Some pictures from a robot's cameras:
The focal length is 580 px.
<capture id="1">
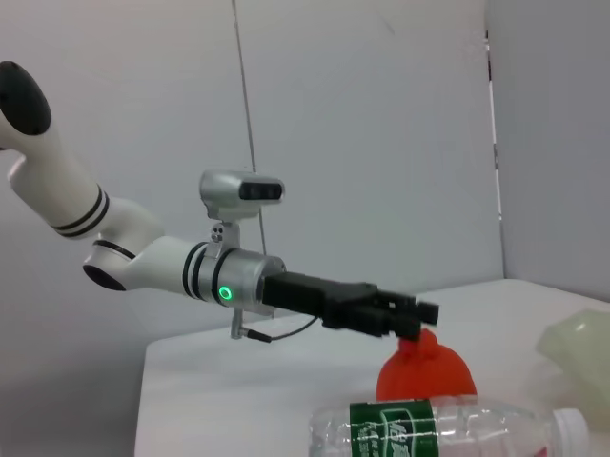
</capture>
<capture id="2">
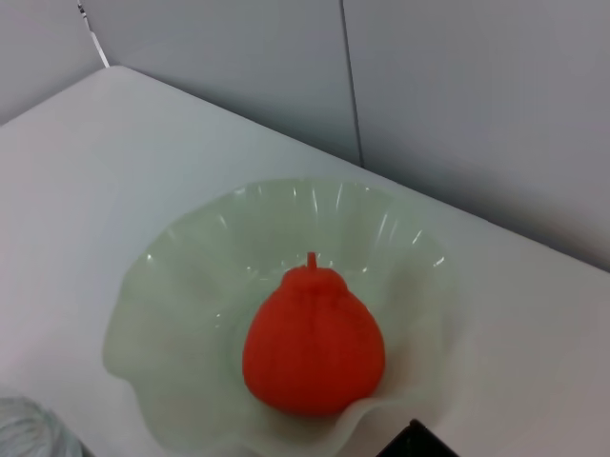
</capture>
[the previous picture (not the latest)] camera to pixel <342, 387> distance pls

Roughly 587 millimetres.

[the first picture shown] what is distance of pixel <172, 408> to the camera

Roughly 582 millimetres from the viewpoint.

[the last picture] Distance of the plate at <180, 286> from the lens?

Its depth is about 414 millimetres.

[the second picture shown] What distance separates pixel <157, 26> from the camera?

Pixel <157, 26> sits about 644 millimetres away.

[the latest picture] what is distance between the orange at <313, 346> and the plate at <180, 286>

It comes to 139 millimetres.

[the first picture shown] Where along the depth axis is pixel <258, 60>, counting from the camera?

About 866 millimetres.

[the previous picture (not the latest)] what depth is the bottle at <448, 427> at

Roughly 366 millimetres.

